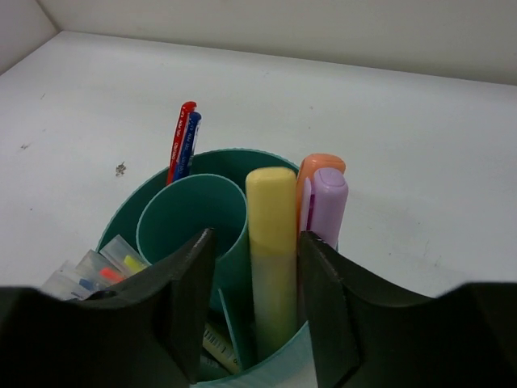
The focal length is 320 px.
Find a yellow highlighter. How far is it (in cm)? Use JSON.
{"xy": [270, 185], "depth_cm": 14.1}
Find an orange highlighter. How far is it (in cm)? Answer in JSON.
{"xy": [315, 162], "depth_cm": 16.2}
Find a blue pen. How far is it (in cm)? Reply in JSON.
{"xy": [195, 117], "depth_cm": 21.3}
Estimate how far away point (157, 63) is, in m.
0.528
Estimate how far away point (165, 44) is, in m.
0.565
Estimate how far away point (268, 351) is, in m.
0.170
